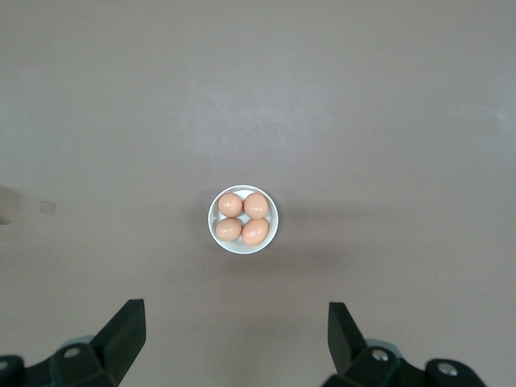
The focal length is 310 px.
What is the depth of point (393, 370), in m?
0.097
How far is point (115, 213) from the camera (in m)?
0.581
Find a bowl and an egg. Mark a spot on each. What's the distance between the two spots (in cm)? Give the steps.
Bowl: at (237, 246), depth ≈ 54.4 cm
Egg: at (255, 230), depth ≈ 52.9 cm
Gap in the image plane ≈ 4.3 cm
Depth gap = 54.4 − 52.9 = 1.5 cm
Distance = √(gap in the image plane² + depth gap²) = √(4.3² + 1.5²) = 4.6 cm
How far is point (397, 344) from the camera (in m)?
0.611
